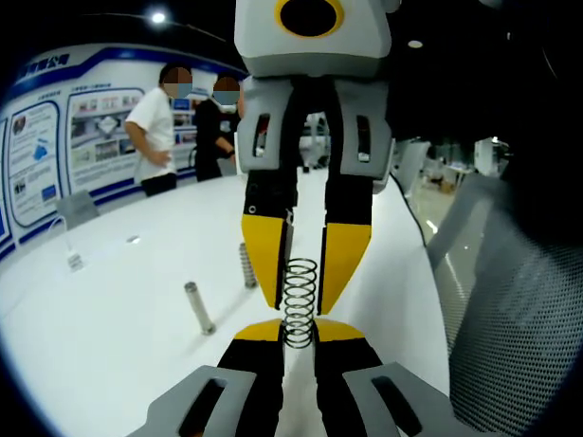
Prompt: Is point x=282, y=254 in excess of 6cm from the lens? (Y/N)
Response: Y.

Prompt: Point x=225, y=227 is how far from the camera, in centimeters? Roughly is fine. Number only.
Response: 43

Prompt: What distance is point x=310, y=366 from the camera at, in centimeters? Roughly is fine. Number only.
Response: 13

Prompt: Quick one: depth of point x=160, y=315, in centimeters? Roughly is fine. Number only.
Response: 18

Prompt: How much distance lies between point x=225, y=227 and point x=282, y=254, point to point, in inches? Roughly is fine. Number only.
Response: 14

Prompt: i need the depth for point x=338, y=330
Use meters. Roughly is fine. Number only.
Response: 0.09

